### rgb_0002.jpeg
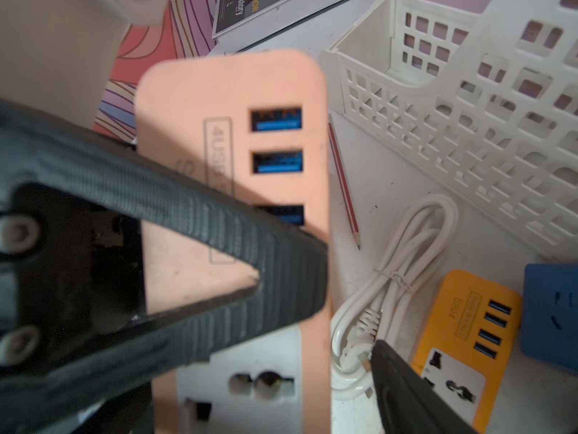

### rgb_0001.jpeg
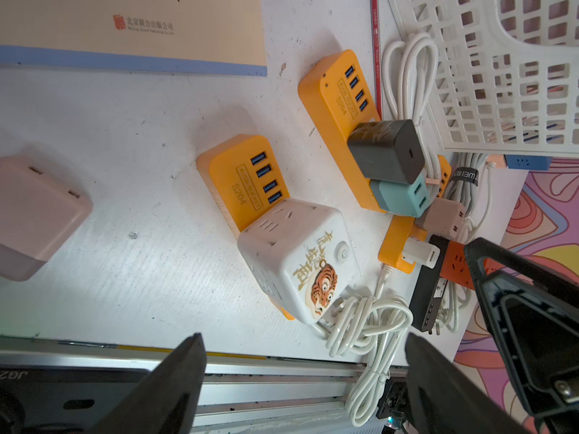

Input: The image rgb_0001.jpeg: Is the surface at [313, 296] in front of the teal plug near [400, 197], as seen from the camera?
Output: yes
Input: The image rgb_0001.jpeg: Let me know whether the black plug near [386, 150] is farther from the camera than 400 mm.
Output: no
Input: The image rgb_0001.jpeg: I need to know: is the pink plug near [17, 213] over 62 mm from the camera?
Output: yes
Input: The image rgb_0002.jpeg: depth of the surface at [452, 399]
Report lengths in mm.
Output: Estimated at 184 mm.
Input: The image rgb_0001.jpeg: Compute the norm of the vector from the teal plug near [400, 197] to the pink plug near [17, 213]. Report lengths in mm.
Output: Looks like 258 mm.
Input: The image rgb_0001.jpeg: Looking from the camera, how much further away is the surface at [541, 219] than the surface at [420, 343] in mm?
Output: by 571 mm
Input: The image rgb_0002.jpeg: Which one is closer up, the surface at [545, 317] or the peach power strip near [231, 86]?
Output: That would be the peach power strip near [231, 86].
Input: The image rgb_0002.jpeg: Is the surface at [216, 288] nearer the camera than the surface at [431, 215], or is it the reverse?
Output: It's the surface at [216, 288].
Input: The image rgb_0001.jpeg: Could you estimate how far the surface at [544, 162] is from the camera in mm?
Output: Depth: 411 mm.
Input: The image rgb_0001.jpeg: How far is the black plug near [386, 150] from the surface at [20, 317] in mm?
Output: About 264 mm, straight-line.
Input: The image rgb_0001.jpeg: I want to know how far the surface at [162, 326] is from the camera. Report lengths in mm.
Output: The surface at [162, 326] sits about 199 mm away.
